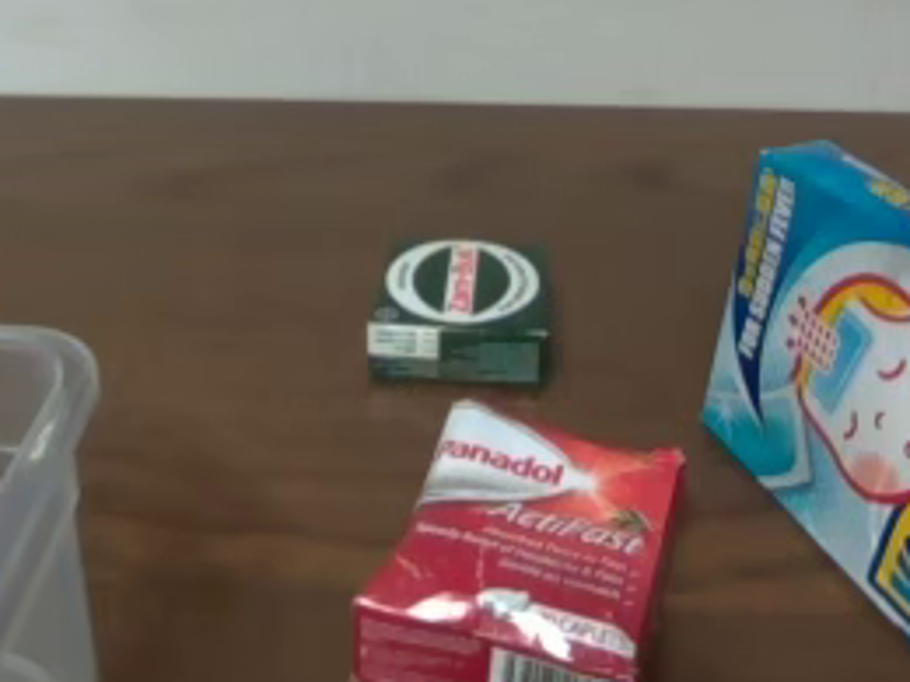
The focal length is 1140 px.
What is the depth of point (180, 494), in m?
0.356
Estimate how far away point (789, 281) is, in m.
0.330
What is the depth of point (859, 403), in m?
0.308
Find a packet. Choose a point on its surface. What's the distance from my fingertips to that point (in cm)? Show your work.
Where the fingertips would meet: at (382, 657), depth ~ 9.5 cm
Packet: at (509, 596), depth ~ 27.1 cm
Forward = object depth - fingertip depth = 27.1 - 9.5 = 17.6 cm
Right of the fingertips ~ 3.0 cm
Down from the fingertips ~ 5.0 cm
Straight-line distance = sqrt(forward**2 + right**2 + down**2) = sqrt(17.6**2 + 3.0**2 + 5.0**2) = 18.5 cm
